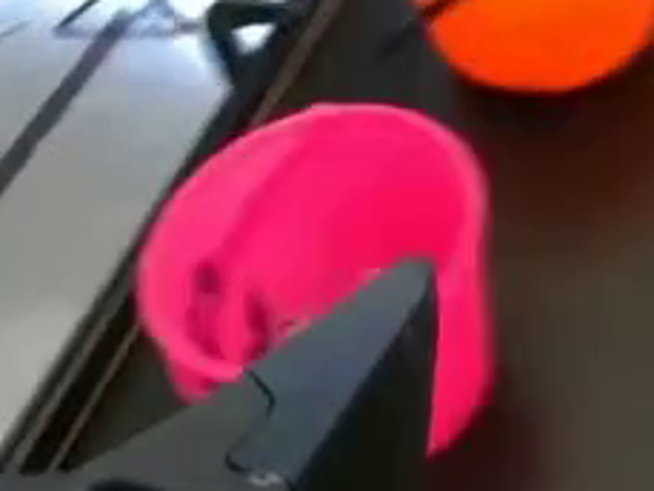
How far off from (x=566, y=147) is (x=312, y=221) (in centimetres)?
16.3

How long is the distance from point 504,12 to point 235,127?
0.669 feet

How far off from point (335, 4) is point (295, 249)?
281 mm

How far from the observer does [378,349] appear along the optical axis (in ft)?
0.272

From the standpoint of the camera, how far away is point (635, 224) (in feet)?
1.567

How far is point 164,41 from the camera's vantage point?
2.378 meters

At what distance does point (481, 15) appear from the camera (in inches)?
19.82

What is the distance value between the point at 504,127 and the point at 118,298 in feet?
0.797

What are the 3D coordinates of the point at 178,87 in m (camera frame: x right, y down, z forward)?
(-0.337, -0.373, 2.234)

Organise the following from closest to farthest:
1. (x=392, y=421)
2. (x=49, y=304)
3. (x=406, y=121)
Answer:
(x=392, y=421) → (x=406, y=121) → (x=49, y=304)

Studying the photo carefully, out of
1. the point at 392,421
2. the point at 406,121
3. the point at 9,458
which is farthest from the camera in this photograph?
the point at 9,458

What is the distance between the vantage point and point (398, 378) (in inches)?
3.21

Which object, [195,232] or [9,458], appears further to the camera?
[9,458]

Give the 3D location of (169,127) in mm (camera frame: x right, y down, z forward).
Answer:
(-340, -268, 2148)

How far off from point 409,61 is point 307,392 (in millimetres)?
571

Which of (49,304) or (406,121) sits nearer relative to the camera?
(406,121)

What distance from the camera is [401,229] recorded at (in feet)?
1.527

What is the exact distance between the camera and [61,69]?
2.432 metres

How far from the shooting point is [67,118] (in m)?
2.298

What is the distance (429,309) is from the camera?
0.299 feet

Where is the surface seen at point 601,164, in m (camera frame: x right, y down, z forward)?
(0.157, -0.046, 0.512)

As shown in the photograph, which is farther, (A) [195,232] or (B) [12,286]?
(B) [12,286]

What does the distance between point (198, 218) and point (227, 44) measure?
293mm
